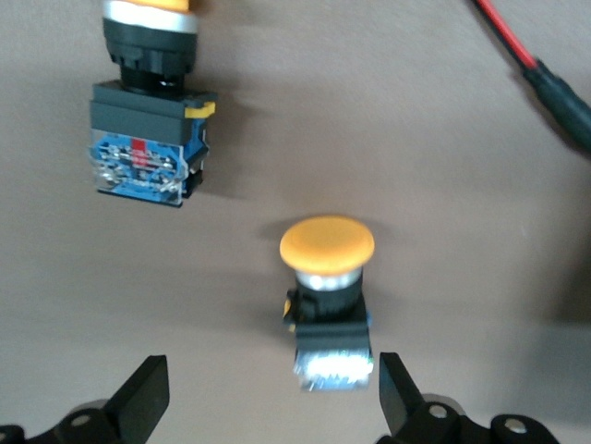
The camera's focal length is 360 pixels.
How far is the yellow-capped button at 327,277 from where the picture was taken? Give it in cm. If it isn't there, say "None".
Roughly 14 centimetres.
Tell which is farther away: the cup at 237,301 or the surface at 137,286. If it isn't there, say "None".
None
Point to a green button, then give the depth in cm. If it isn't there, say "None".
None
